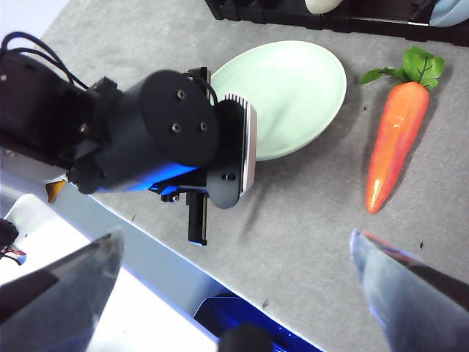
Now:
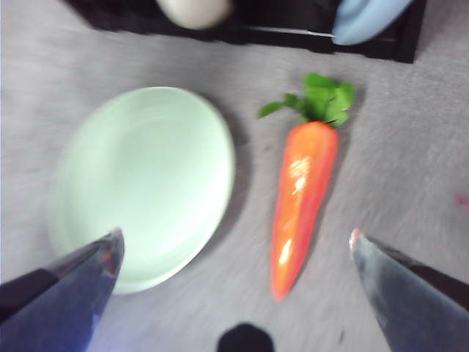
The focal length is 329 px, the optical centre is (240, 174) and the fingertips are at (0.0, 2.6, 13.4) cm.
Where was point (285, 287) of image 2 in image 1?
[376, 206]
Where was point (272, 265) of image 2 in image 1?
[367, 189]
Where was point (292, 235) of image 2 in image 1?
[386, 165]
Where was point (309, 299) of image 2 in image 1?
[395, 218]
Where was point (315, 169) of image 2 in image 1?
[410, 117]
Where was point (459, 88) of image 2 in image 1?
out of view
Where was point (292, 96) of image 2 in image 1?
[390, 69]
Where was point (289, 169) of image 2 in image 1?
[388, 116]
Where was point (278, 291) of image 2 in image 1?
[370, 207]
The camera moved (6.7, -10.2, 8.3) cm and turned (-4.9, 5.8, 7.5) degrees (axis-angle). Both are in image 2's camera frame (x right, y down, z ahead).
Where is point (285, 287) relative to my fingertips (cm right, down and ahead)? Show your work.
In image 1: (376, 206)
Lens distortion: small
With the camera's turn undone = (376, 206) rotated by (4.9, -5.8, -7.5) degrees = (339, 162)
Shift in y = 162 - 287 = -125 px
Pixels from centre = 162 - 174 = -12 px
Depth = (focal length * move down - pixels from centre * move ahead) / shift = (329 * (-10.2) - (-12) * 8.3) / (-125) = (-3355.8 - (-99.6)) / (-125) = -3256.2 / (-125) = 26.0 cm
Right of the camera = (x - centre x) * depth / focal length = (285 - 240) * 26.0 / 329 = 3.6 cm
Down from the camera = (y - centre y) * depth / focal length = (287 - 174) * 26.0 / 329 = 8.9 cm
Offset = (right, down, depth) - fingertips = (3.6, 8.9, 26.0) - (0.0, 2.6, 13.4) = (3.6, 6.3, 12.6) cm
Between the fingers? no
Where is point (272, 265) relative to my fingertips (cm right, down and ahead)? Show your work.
In image 1: (367, 189)
Lens distortion: small
With the camera's turn undone = (367, 189) rotated by (4.9, -5.8, -7.5) degrees = (329, 147)
Shift in y = 147 - 265 = -118 px
Pixels from centre = 147 - 174 = -27 px
Depth = (focal length * move down - pixels from centre * move ahead) / shift = (329 * (-10.2) - (-27) * 8.3) / (-118) = (-3355.8 - (-224.1)) / (-118) = -3131.7 / (-118) = 26.5 cm
Right of the camera = (x - centre x) * depth / focal length = (272 - 240) * 26.5 / 329 = 2.6 cm
Down from the camera = (y - centre y) * depth / focal length = (265 - 174) * 26.5 / 329 = 7.3 cm
Offset = (right, down, depth) - fingertips = (2.6, 7.3, 26.5) - (0.0, 2.6, 13.4) = (2.6, 4.7, 13.1) cm
Between the fingers? no
